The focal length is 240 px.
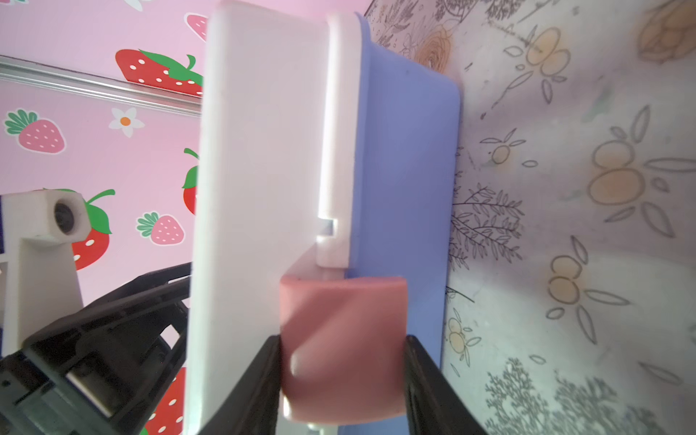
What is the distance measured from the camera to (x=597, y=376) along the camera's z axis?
79mm

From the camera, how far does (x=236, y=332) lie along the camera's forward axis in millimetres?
97

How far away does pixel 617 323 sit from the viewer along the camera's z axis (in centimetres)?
7.6

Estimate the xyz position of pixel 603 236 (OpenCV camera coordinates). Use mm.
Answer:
(86, 8, 81)

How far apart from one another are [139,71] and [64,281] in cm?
50.7

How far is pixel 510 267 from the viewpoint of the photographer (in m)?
0.108

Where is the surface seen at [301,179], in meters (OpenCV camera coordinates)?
(-0.017, -0.012, 0.098)

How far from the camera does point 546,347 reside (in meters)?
0.094

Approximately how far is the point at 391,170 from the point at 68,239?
8.22 inches

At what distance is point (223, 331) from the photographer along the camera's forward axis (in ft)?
0.315

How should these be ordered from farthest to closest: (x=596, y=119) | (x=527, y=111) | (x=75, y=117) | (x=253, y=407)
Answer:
1. (x=75, y=117)
2. (x=527, y=111)
3. (x=596, y=119)
4. (x=253, y=407)

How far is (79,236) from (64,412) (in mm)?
105

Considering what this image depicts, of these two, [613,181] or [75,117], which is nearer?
[613,181]

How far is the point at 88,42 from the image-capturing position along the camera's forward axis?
411 mm

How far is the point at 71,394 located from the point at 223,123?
13.5 centimetres

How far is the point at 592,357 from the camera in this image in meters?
0.081

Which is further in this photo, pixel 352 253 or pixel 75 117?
pixel 75 117
